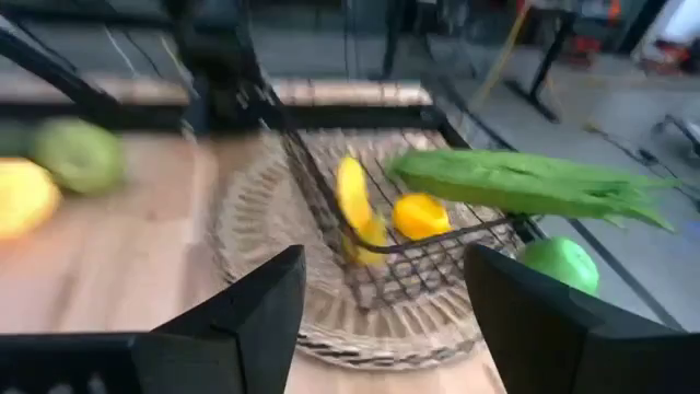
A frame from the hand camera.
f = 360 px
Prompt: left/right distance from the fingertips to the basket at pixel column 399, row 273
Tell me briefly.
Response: 35 millimeters to the right, approximately.

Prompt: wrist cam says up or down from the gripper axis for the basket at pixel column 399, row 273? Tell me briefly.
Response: Down, as the camera sees it.

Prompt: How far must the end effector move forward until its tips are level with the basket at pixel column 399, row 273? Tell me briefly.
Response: 234 millimeters or so.

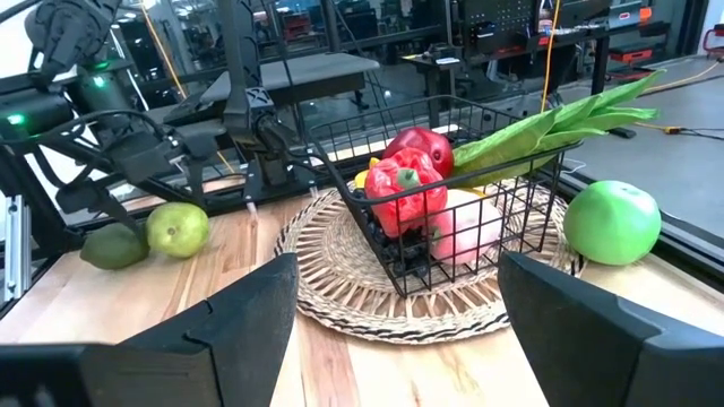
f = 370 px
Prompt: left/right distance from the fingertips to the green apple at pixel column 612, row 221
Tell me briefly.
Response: 214 millimeters to the right, approximately.

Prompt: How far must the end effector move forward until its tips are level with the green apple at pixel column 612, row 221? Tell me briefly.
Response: 214 millimeters or so.

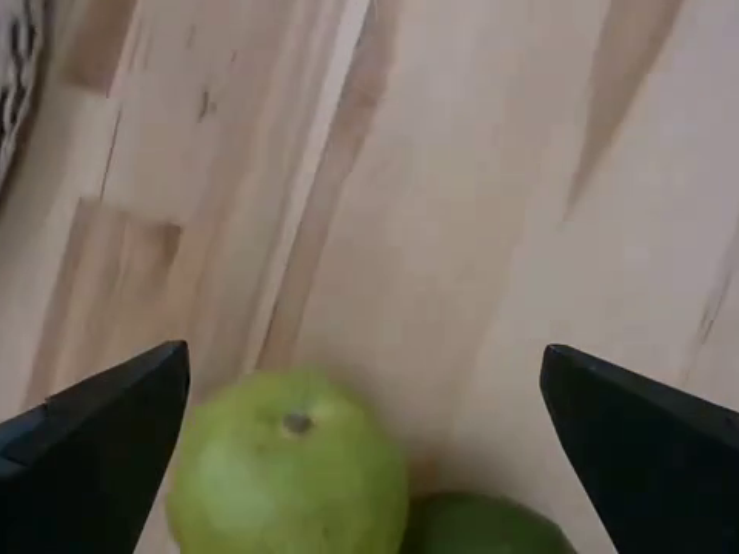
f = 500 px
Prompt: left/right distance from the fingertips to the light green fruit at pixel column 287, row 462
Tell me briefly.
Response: 24 millimeters to the left, approximately.

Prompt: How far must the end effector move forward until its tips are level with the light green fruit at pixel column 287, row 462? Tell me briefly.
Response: 31 millimeters or so.

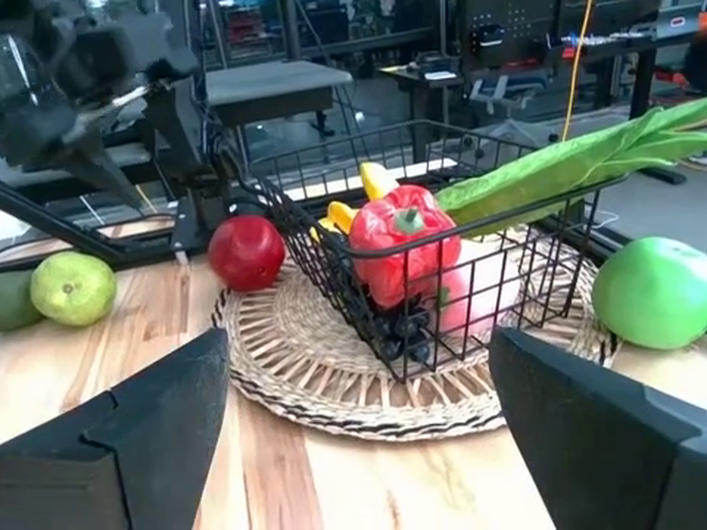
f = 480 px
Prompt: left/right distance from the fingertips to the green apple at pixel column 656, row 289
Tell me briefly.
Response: 224 millimeters to the right, approximately.

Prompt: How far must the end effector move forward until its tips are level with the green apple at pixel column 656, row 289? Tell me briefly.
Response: 210 millimeters or so.

